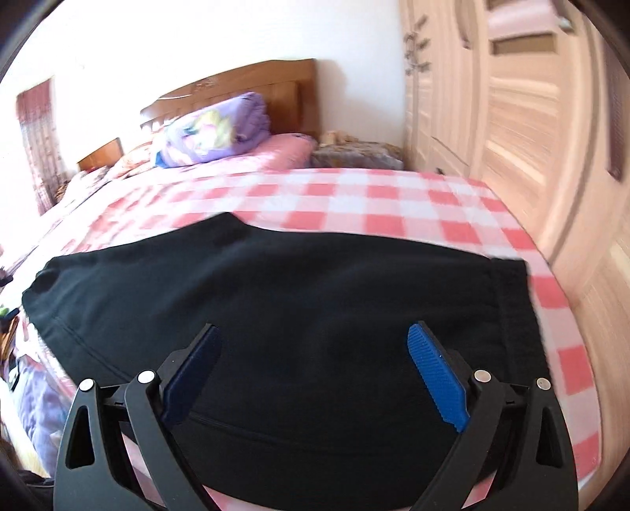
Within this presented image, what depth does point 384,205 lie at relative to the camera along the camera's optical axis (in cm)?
36.1

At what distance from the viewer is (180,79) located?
138.3cm

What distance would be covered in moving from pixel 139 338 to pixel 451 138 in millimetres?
897

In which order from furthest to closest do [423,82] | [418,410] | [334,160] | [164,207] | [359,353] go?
[334,160], [423,82], [164,207], [359,353], [418,410]

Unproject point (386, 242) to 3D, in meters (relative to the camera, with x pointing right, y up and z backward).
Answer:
(0.071, 0.021, -0.245)

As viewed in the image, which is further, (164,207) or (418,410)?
(164,207)

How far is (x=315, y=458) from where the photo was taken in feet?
0.383

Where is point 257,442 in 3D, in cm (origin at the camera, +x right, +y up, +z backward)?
(-4.1, -12.2, -12.7)

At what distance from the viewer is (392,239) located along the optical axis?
0.808ft

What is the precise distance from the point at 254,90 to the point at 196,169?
78.0 cm

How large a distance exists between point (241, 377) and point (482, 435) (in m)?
0.171

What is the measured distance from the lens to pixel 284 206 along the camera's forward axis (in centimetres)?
38.4

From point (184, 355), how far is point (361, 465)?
0.123 metres

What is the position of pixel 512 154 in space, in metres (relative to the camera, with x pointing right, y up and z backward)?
(0.361, 0.199, -0.306)

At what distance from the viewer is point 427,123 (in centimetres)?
88.1

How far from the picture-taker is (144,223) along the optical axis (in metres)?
0.420

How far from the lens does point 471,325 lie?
0.161 meters

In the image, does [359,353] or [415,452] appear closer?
[415,452]

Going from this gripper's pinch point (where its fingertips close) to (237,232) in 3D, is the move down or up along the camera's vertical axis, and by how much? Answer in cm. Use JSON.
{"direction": "up", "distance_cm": 7.3}

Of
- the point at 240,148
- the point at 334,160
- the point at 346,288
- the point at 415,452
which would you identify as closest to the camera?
the point at 415,452

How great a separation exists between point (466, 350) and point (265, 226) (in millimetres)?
292

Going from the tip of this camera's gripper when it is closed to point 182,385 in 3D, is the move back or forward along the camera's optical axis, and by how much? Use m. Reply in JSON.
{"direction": "back", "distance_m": 0.063}

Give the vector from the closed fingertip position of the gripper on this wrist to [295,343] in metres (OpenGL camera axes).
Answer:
(-0.018, -0.028, -0.058)

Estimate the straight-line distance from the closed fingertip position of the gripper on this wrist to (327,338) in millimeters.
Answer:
62

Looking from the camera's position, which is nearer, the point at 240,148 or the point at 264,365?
the point at 264,365

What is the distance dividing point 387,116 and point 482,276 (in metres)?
1.634

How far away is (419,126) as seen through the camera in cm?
101.6
